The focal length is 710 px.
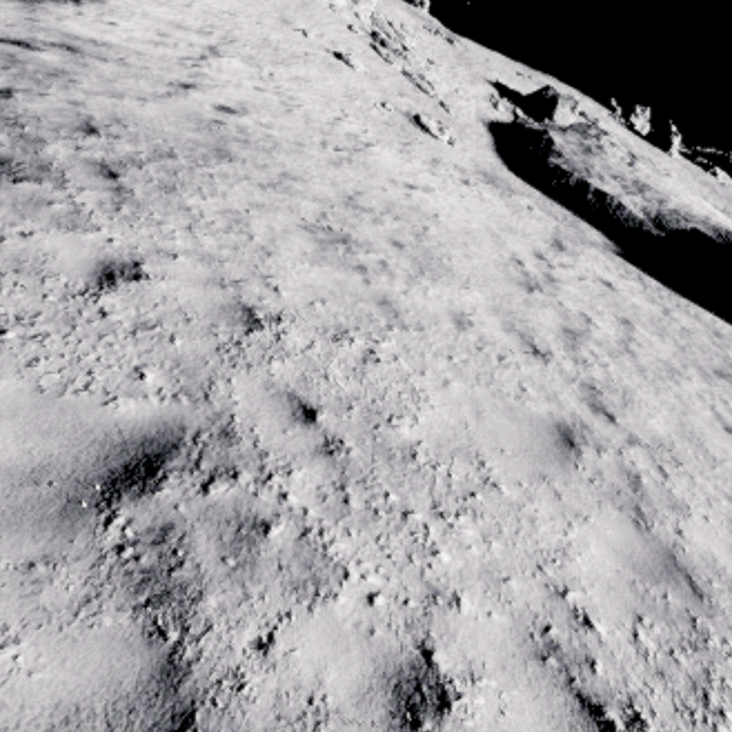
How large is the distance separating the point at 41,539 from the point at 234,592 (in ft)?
3.00

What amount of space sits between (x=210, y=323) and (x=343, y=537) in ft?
7.80

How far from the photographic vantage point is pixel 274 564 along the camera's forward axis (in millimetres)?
3650

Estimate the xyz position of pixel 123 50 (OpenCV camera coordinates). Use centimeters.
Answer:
(-459, -594, 1445)

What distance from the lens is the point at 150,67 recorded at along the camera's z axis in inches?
547

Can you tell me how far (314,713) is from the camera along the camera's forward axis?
2954 mm

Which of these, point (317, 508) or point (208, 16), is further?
point (208, 16)

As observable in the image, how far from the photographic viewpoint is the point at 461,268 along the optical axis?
10891mm

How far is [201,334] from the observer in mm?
5484

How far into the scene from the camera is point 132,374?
4702 mm

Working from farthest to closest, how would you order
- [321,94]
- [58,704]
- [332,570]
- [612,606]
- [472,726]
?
[321,94]
[612,606]
[332,570]
[472,726]
[58,704]

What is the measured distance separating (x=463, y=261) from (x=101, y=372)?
7657mm

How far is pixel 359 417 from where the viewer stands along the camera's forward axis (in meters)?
5.30

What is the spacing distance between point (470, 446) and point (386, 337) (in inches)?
68.6

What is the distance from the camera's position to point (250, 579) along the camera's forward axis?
350cm

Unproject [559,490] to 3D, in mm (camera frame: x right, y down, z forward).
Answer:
(1576, 1025, 5629)

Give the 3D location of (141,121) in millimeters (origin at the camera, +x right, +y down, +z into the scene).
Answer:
(-2996, -3233, 10084)

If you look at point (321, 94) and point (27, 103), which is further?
point (321, 94)

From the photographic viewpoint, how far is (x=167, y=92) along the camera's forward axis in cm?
1247

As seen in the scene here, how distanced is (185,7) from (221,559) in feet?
67.2

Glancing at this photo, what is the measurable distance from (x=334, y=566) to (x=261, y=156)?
886 cm

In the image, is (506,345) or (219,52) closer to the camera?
(506,345)

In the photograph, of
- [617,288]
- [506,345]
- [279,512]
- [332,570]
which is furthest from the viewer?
[617,288]
